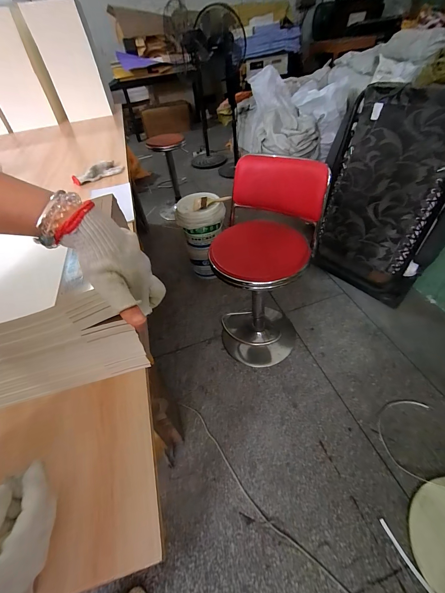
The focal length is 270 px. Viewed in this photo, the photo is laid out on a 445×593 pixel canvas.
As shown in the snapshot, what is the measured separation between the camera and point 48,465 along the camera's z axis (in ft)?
1.084

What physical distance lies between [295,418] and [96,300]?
3.314ft

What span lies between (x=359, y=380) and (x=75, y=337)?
1161mm

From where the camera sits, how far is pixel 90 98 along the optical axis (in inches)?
64.94

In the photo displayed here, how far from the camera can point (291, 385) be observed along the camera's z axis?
3.821ft

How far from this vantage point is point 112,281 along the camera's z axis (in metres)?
0.266

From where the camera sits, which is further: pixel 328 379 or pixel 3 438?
pixel 328 379

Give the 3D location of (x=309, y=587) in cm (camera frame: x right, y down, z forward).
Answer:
(24.8, 82.8, 75.8)

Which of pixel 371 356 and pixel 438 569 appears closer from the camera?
pixel 438 569

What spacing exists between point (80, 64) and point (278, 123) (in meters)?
1.409

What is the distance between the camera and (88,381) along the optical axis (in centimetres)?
39.0

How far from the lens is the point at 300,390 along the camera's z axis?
1149 mm

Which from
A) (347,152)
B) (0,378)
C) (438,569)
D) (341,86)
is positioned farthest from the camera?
(341,86)

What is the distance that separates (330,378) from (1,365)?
1.154 m

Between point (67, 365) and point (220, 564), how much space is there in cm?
88.3

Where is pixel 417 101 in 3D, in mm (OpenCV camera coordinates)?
(725, -726, 990)

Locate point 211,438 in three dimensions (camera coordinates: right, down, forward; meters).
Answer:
(-0.045, 0.561, 1.049)

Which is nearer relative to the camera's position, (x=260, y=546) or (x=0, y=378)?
(x=0, y=378)

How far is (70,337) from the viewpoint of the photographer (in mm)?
321

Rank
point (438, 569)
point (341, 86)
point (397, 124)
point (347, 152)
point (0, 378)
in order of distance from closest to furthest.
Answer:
point (0, 378)
point (438, 569)
point (397, 124)
point (347, 152)
point (341, 86)

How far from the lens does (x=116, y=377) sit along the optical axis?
0.395 metres

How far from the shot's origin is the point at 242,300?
1.504 m

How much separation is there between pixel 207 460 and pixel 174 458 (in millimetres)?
125
